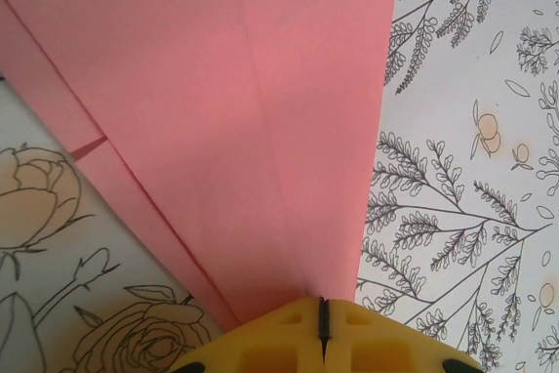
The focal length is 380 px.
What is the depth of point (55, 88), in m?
0.070
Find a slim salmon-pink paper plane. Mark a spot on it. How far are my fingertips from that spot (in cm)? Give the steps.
Where the fingertips would meet: pixel (322, 319), depth ≈ 9.4 cm
Slim salmon-pink paper plane: pixel (207, 77), depth ≈ 8.3 cm
Forward = object depth - fingertip depth = 8.3 - 9.4 = -1.1 cm
Right of the fingertips ≈ -2.5 cm
Down from the fingertips ≈ -5.7 cm
Distance = √(forward² + right² + down²) = √((-1.1)² + (-2.5)² + (-5.7)²) = 6.3 cm
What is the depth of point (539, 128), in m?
0.140
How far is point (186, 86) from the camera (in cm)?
8.1
